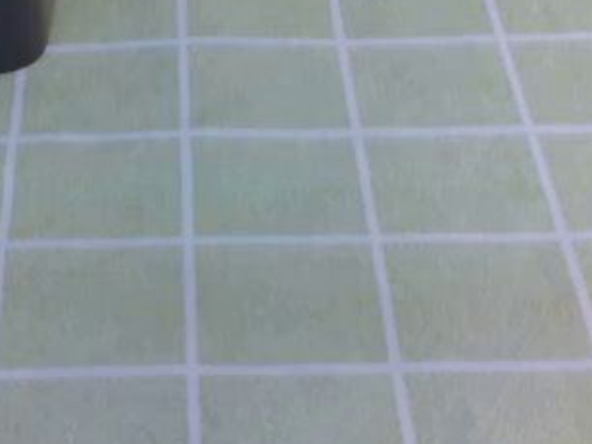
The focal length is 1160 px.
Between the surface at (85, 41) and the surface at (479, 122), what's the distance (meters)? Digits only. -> 0.117
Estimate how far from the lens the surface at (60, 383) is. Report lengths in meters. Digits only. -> 0.264
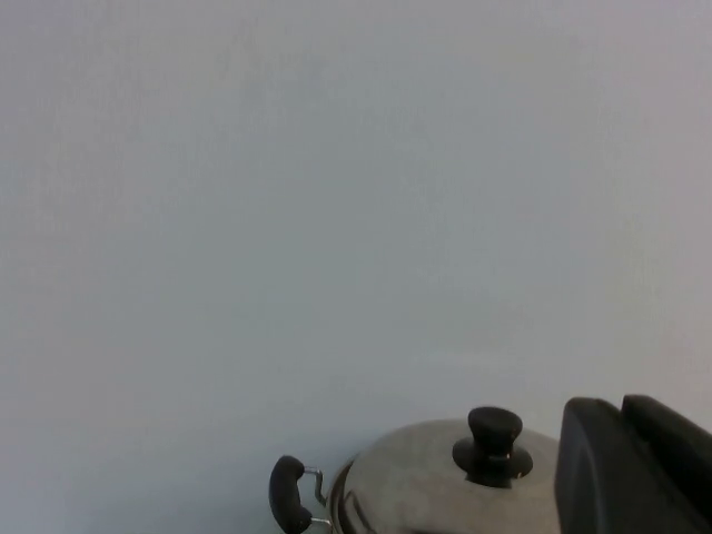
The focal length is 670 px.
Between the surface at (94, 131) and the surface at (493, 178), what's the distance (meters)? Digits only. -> 0.302
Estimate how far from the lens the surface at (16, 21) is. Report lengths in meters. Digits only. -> 0.475
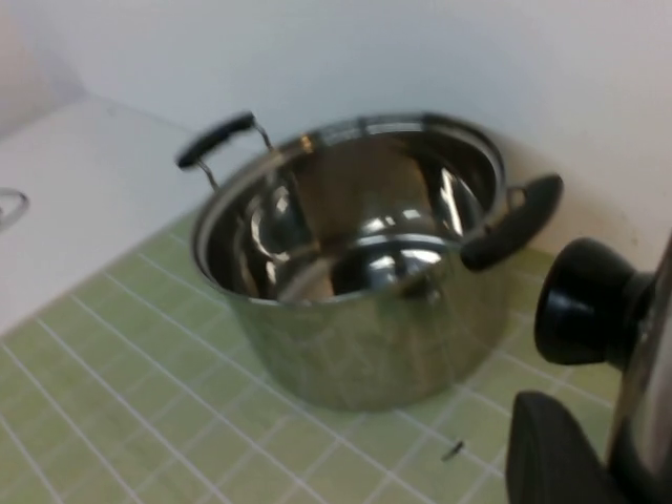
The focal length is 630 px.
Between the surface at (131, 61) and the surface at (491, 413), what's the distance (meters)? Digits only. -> 0.709
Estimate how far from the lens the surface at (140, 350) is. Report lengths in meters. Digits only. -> 0.545
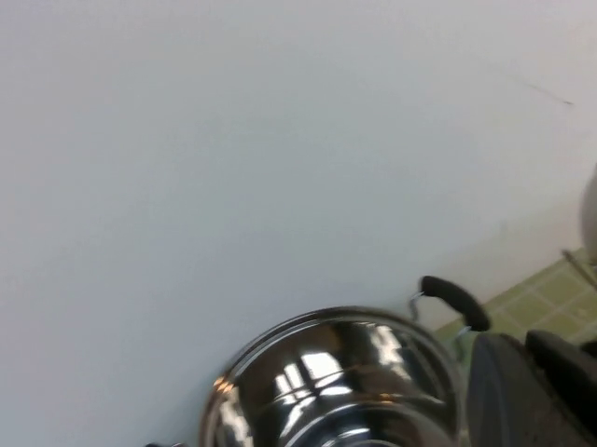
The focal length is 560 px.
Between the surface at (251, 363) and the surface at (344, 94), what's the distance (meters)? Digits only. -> 0.284
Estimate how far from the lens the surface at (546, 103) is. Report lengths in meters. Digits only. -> 0.555
